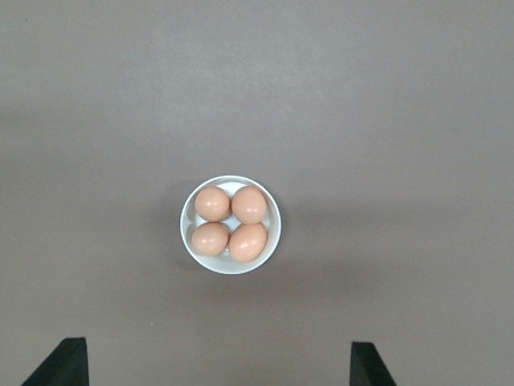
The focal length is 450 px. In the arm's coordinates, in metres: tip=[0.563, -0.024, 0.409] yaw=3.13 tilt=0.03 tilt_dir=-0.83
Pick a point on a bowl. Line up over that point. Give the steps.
Bowl: at (232, 268)
Where the gripper would land: (246, 210)
Gap right in the image ≈ -0.018 m
Gap up in the image ≈ -0.073 m
Image right, in the arm's axes = (cos(yaw), sin(yaw)) = (cos(3.13), sin(3.13)) = (-1.000, 0.012)
Image up, in the arm's axes = (-sin(yaw), cos(yaw)) = (-0.012, -1.000)
Move = gap right * image right + gap up * image up = -0.018 * (-1.000, 0.012) + (-0.073) * (-0.012, -1.000) = (0.019, 0.073) m
Target = tip + move = (0.563, -0.024) + (0.019, 0.073) = (0.582, 0.049) m
Distance to move = sqrt(0.019^2 + 0.073^2) = 0.075 m
Lined up before the move (within 0.02 m)? 0.075 >= 0.02, so no
